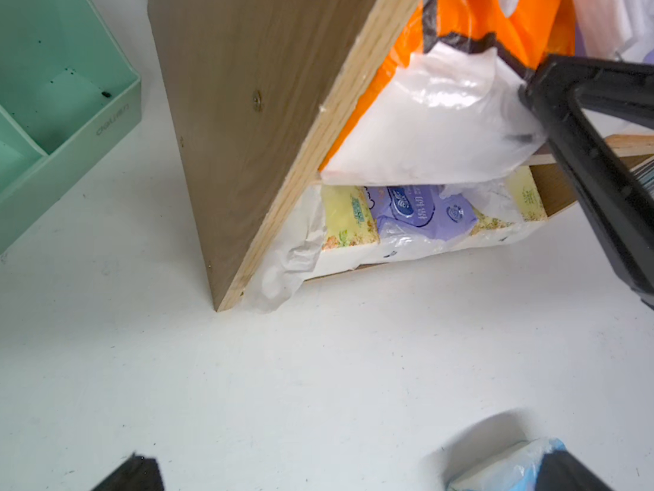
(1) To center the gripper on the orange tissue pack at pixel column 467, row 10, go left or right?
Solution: Right
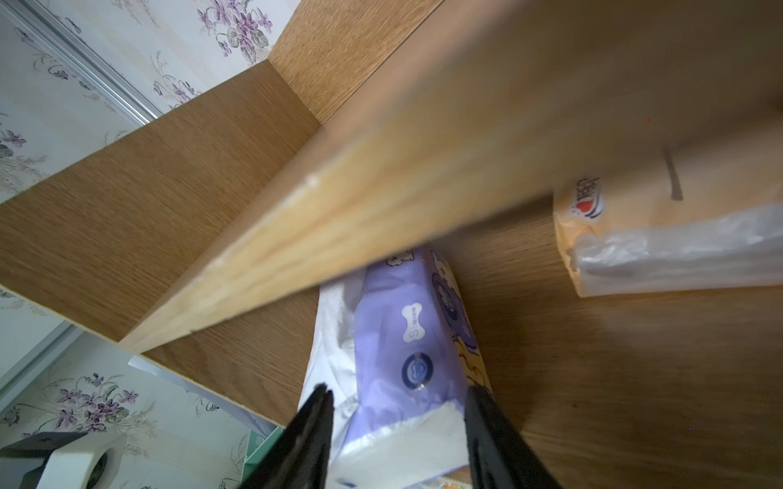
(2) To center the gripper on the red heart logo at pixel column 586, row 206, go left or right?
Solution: Right
